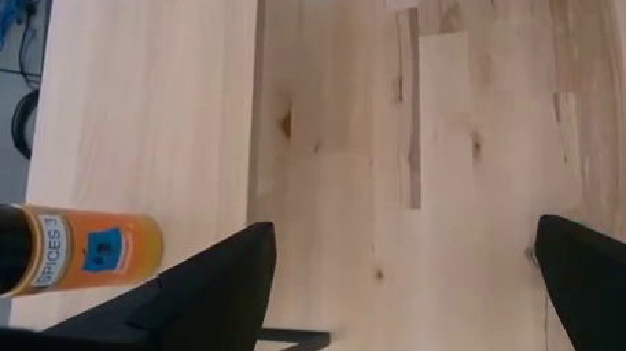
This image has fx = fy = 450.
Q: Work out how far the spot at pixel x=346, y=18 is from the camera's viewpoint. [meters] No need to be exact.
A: Estimated at 0.45 meters.
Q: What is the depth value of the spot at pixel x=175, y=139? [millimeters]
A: It's 325 millimeters away.
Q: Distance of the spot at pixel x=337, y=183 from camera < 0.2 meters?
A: No
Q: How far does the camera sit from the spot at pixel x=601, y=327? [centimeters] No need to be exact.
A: It's 8 centimeters away.
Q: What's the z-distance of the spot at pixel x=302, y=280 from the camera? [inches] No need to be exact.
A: Approximately 17 inches.
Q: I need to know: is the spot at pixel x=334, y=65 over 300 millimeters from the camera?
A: Yes
